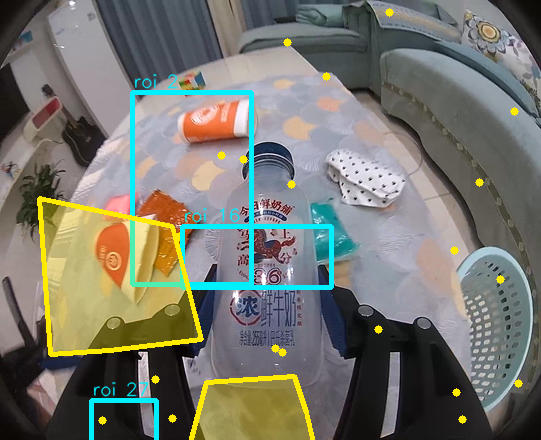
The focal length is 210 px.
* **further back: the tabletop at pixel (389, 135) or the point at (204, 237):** the tabletop at pixel (389, 135)
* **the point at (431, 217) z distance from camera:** 175 mm
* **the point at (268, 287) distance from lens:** 95 mm
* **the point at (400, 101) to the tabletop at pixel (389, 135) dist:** 191 mm
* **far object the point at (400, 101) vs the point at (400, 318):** the point at (400, 101)
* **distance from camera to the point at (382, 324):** 66 mm
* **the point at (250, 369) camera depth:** 78 mm
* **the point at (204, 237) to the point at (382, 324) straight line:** 183 mm
